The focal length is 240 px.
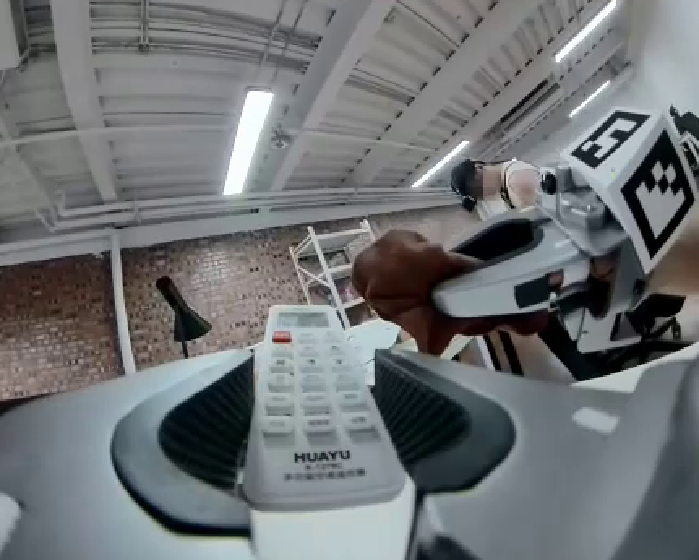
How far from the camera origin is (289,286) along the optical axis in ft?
10.245

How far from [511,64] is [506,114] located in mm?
1715

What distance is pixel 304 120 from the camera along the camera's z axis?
6.340ft

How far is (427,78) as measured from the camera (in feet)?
7.591

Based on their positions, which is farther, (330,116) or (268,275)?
(268,275)

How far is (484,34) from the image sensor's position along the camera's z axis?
1.713m

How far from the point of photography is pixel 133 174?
184.4cm

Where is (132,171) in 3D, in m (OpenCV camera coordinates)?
(-2.278, -1.072, 1.794)

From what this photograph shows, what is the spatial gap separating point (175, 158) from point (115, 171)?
2.235 feet

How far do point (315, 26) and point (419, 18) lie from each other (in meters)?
1.014

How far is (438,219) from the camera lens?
572.5 centimetres

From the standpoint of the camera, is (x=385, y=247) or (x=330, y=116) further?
(x=330, y=116)

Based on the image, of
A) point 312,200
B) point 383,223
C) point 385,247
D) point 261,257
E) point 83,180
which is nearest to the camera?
point 385,247

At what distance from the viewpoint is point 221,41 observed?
42.59 inches

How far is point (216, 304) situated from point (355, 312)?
1.871m

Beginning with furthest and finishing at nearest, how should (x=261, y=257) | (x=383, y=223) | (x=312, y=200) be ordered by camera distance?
(x=383, y=223) > (x=312, y=200) > (x=261, y=257)

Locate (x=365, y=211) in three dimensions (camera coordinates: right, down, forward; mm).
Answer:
(314, -1218, 4338)

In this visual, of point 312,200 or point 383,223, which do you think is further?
point 383,223

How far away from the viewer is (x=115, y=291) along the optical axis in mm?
1846

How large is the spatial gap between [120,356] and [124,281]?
31.54 inches

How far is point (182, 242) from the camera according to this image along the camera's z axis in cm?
248.9

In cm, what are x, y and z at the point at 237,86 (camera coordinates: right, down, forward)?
(-91.4, -162.9, 153.1)

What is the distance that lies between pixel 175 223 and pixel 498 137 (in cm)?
608.0
